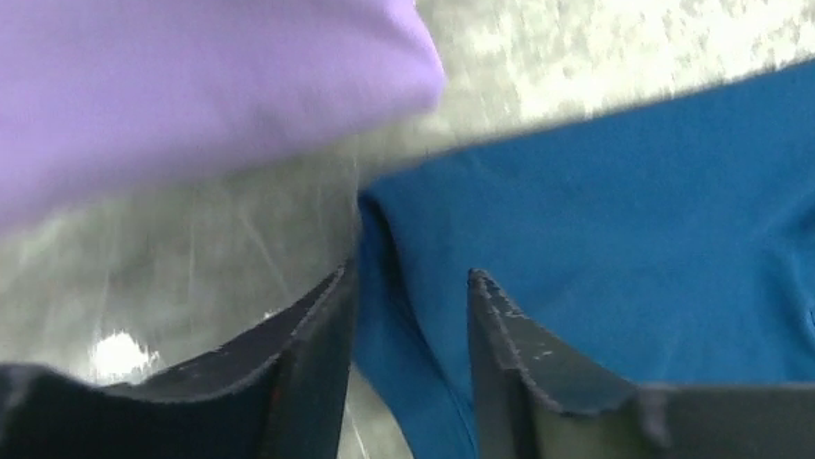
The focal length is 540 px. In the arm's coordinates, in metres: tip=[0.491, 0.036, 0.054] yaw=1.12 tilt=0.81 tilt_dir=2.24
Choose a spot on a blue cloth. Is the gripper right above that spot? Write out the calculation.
Blue cloth: pixel (689, 239)
Spot straight below the gripper: (371, 251)
Offset right in the image ≈ 0.150 m
Offset up in the image ≈ -0.007 m (measured in the arm's xy plane; from this camera angle, the point appears above the landing spot)
Image right, in the arm's axes = (cos(yaw), sin(yaw)) = (cos(1.12), sin(1.12)) = (0.436, 0.900)
Image up, in the arm's axes = (-sin(yaw), cos(yaw)) = (-0.900, 0.436)
Move = offset right * image right + offset up * image up = 0.150 * (0.436, 0.900) + (-0.007) * (-0.900, 0.436) = (0.072, 0.132) m
Goal = tip + move = (0.491, 0.036) + (0.072, 0.132) = (0.563, 0.168) m
Distance to move = sqrt(0.072^2 + 0.132^2) = 0.150 m
Lined up (within 0.02 m)? 0.150 >= 0.02, so no
